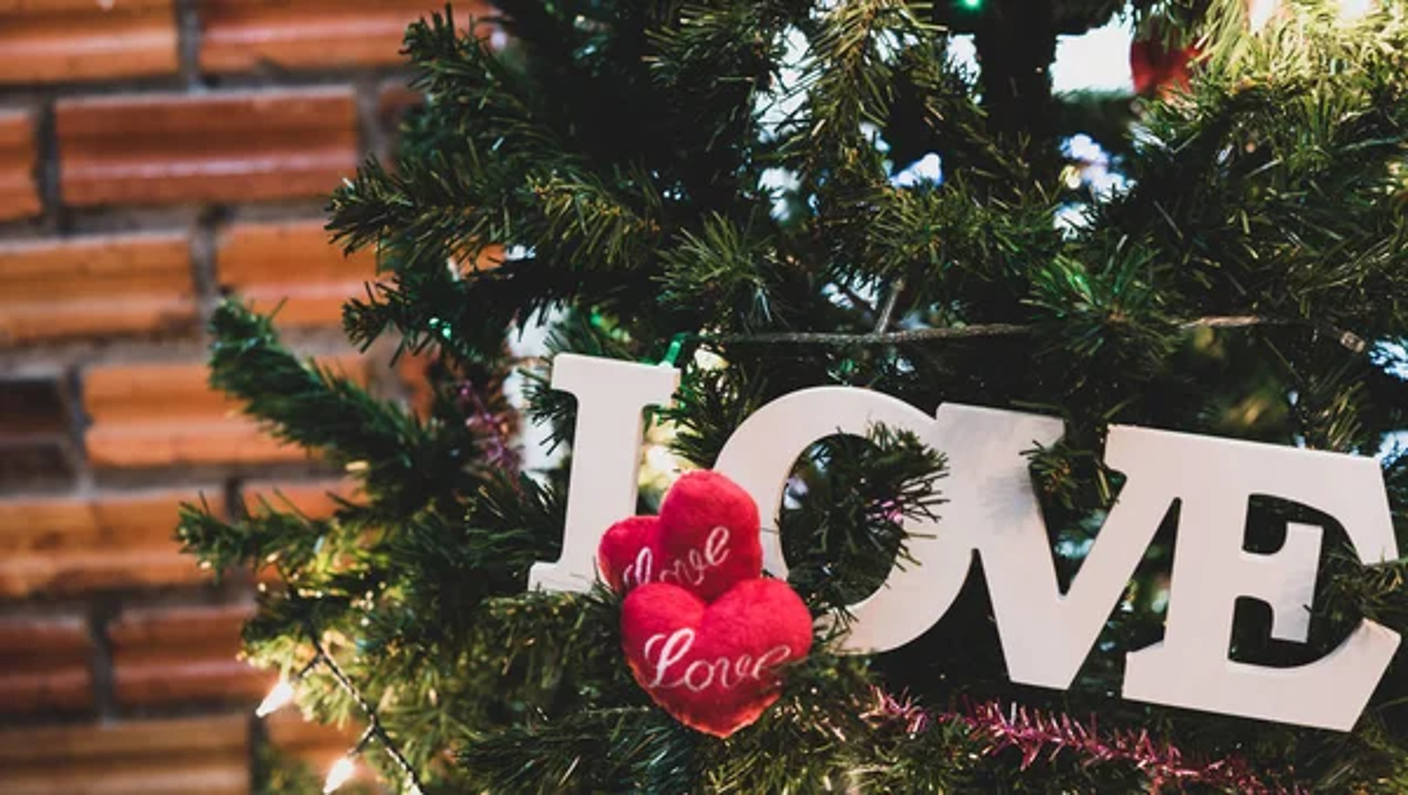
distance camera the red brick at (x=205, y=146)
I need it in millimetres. 1096
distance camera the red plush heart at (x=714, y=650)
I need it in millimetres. 604
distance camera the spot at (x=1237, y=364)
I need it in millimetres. 894
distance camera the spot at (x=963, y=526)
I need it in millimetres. 681
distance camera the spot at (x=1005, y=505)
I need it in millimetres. 678
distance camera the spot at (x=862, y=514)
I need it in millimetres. 648
